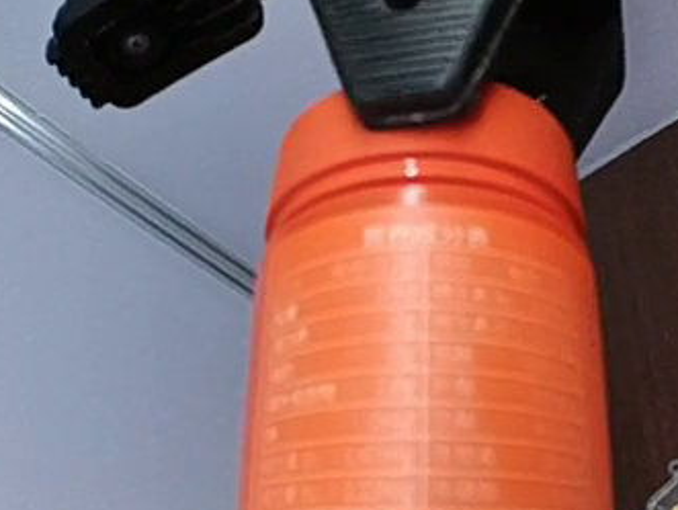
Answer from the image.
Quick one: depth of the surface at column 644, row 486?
41.6 cm

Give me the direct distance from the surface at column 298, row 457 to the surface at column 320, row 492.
0.5 cm

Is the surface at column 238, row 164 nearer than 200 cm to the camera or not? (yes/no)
yes

